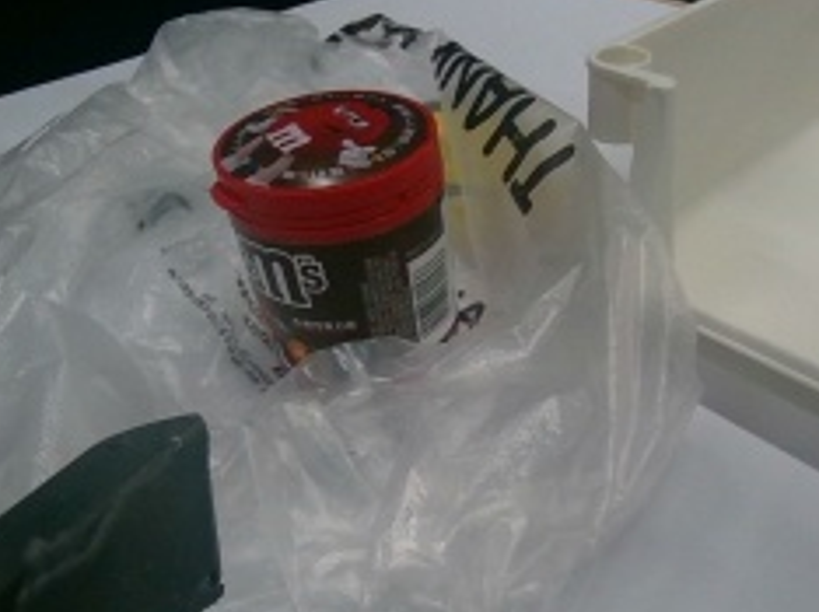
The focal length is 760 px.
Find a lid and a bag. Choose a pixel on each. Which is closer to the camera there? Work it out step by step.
Lid: at (330, 159), depth ≈ 20.2 cm
Bag: at (439, 466), depth ≈ 18.0 cm
Comparison: 18.0 < 20.2
Closer to the camera: bag
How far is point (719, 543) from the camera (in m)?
0.20
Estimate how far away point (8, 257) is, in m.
0.23
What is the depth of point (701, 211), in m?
0.31
